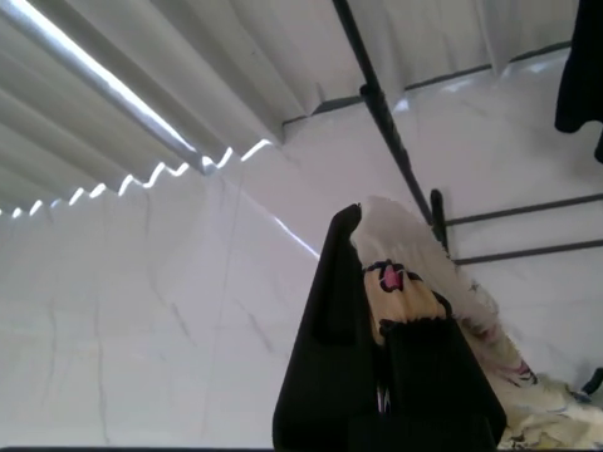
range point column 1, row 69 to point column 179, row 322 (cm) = 113
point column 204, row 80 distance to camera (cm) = 153
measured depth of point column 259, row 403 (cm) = 134
